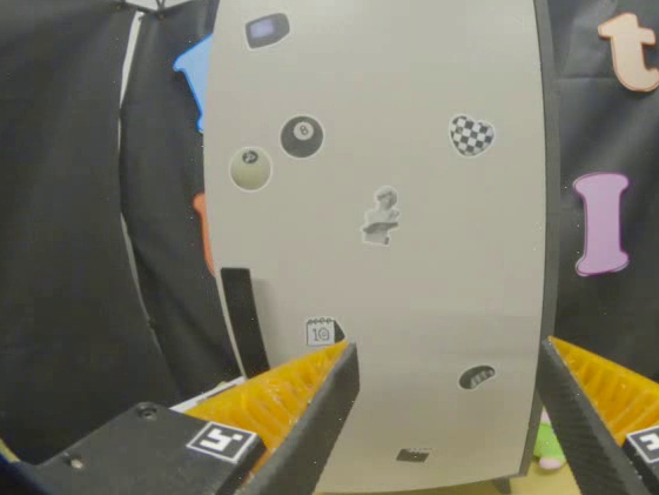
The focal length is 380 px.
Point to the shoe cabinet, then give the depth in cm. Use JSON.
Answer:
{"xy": [382, 241], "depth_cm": 38.8}

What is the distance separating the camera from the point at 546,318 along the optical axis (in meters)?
0.397

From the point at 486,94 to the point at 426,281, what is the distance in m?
0.237

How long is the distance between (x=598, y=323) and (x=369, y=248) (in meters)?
0.884

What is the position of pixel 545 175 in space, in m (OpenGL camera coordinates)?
(0.229, 0.087, -0.359)

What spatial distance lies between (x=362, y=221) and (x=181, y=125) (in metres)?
0.919

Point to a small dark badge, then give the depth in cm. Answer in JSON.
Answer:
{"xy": [267, 29], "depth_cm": 34.0}

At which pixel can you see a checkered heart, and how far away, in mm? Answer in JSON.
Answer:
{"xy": [470, 134], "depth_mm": 357}

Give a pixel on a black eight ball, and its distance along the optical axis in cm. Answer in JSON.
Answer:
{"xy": [302, 136], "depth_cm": 36.7}

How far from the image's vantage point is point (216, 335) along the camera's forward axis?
109.1 centimetres

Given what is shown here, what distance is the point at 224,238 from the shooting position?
0.390 m

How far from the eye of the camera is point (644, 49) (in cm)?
64.7

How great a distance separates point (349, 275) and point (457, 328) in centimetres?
14.0

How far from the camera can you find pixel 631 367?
88.2cm

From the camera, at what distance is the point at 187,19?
1027mm

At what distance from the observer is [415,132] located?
14.22 inches

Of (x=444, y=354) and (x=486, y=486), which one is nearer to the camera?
(x=444, y=354)

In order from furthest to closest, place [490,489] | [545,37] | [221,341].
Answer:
1. [221,341]
2. [490,489]
3. [545,37]

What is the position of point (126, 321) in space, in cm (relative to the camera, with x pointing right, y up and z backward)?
(-65.0, -27.0, -106.0)

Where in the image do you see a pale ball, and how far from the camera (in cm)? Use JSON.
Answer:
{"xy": [249, 168], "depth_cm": 37.5}

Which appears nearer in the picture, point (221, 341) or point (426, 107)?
point (426, 107)

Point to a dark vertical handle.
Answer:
(244,318)

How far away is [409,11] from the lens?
12.92 inches
